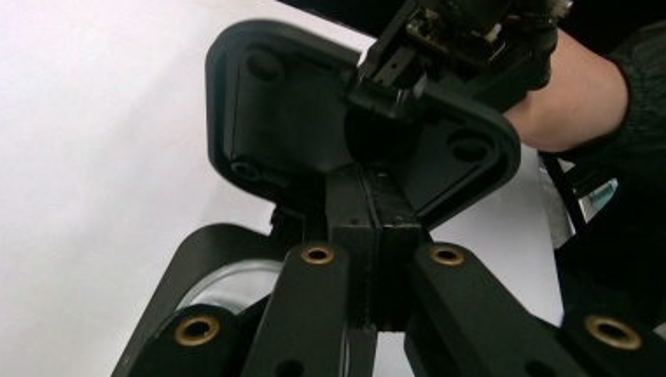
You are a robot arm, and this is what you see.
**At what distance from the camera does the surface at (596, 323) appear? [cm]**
~6.2 cm.

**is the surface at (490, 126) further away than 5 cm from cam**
Yes.

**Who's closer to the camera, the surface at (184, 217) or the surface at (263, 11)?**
The surface at (184, 217).

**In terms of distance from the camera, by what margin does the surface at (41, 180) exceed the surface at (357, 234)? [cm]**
~12.1 cm.

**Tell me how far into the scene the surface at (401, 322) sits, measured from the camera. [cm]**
~8.7 cm.

